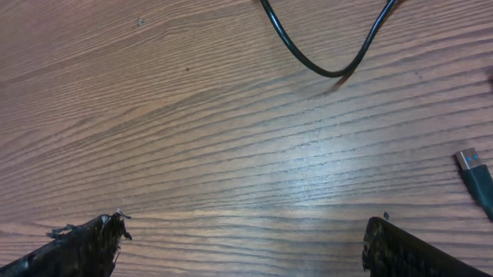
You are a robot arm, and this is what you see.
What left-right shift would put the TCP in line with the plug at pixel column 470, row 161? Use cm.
15.4 right
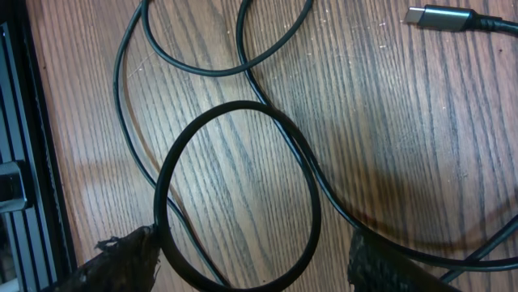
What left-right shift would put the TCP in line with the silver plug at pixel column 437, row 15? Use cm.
9.3 right
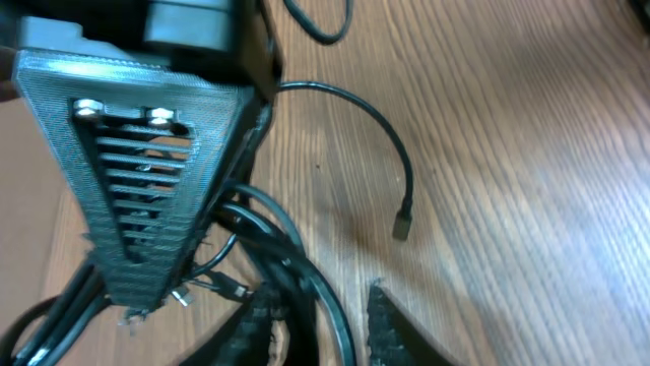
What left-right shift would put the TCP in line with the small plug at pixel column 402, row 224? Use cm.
7.0 right
